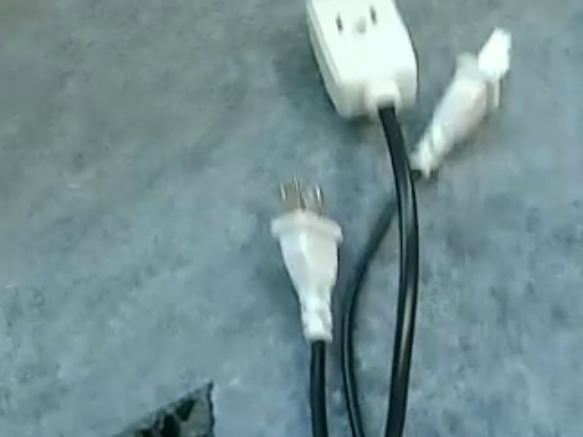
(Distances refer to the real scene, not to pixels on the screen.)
The estimated distance from pixel [231, 372] to pixel [300, 271] is 0.038 m.
The distance between the lens and pixel [430, 203] is 0.271 m.
Pixel [369, 309] sits 0.255 m from the camera.
Pixel [432, 114] appears at a camera distance of 0.290 m.
